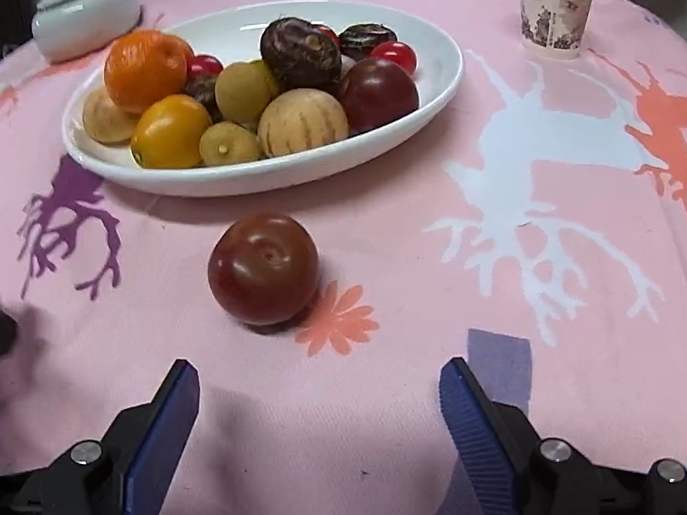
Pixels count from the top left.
The white jar @ (84, 12) doesn't move. Which way, right or left, does the brown round fruit @ (301, 120) need to travel in the image to reach it? Left
Moving the dark tomato @ (263, 268) toward the white jar @ (84, 12): up or down, as seen in the picture? Up
Horizontally in the photo, is the path from the white plate @ (228, 35) to the white jar @ (84, 12) to the right or to the left? Left
